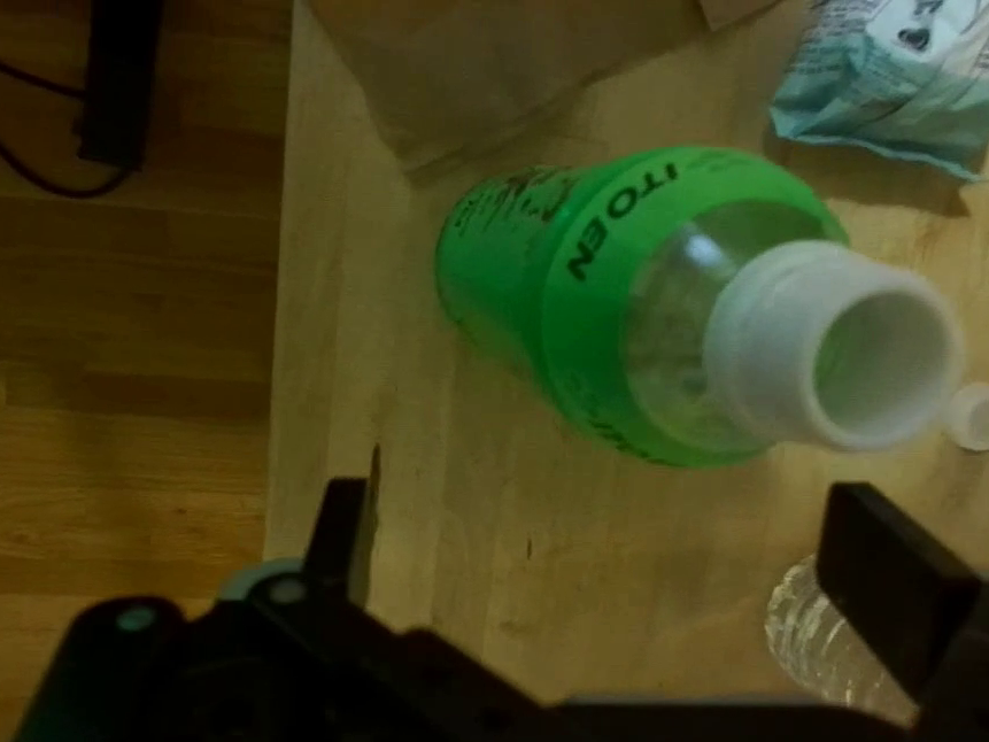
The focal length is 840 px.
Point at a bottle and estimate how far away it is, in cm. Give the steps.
Location: (653, 277)
Endpoints: (684, 147), (714, 464)
Apparent size = √((714 − 684)² + (464 − 147)²) = 318 px
Actual size ≈ 5.9 cm
Distance = focal length × actual size ÷ apparent size = 840 × 5.9 ÷ 318 = 15.6 cm
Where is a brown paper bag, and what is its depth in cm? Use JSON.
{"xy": [464, 64], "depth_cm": 28.0}
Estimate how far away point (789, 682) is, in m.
0.371
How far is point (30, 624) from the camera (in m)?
1.273
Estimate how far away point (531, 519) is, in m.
0.335
